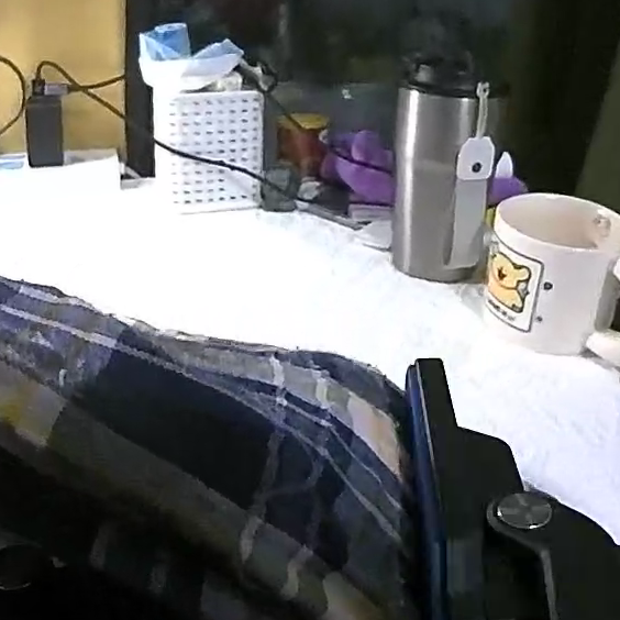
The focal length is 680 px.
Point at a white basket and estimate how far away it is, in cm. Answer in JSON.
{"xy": [208, 124], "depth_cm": 58.7}
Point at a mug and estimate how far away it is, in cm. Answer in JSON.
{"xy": [555, 247], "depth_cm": 41.6}
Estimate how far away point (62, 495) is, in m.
0.07
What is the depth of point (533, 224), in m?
0.49
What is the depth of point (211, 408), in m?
0.08
